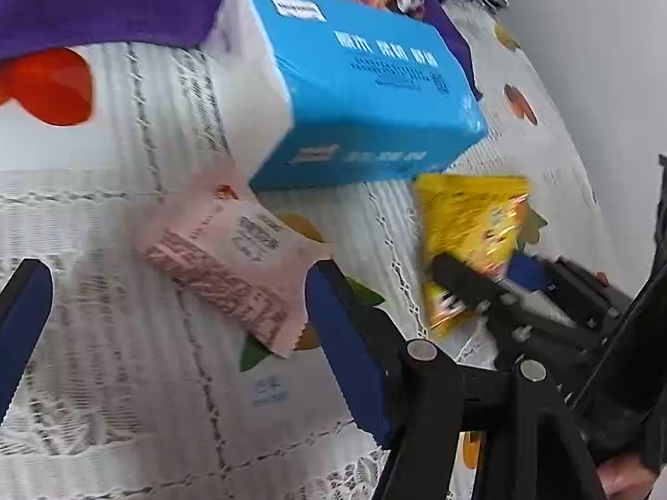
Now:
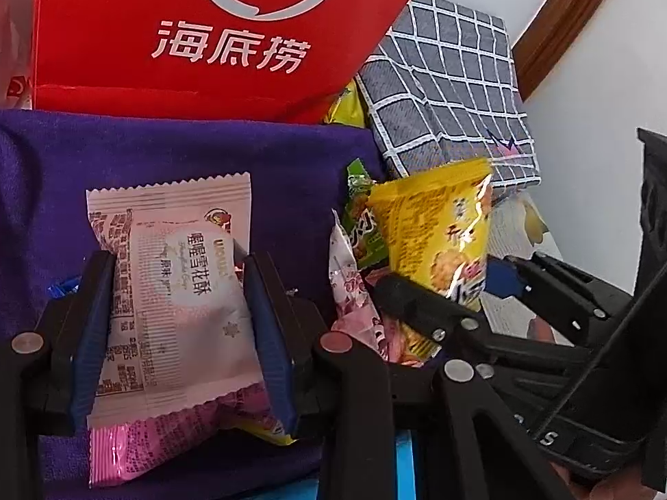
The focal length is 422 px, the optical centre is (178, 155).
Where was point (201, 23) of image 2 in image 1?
out of view
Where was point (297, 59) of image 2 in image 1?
out of view
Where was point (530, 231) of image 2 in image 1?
[502, 40]
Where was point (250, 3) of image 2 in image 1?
out of view
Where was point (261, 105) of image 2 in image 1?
out of view
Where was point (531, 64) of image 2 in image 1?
out of view
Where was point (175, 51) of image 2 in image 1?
out of view
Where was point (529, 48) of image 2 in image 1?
out of view
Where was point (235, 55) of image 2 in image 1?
out of view
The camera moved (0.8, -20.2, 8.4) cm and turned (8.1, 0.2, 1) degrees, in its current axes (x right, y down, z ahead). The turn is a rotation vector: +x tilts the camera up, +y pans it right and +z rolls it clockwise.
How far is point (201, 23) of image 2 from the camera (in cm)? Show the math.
Same point in image 1: out of view, so can't triangulate
Depth by eye ≈ 22.0 cm
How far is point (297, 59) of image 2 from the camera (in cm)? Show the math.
Same point in image 1: out of view, so can't triangulate
Depth by eye ≈ 25.4 cm
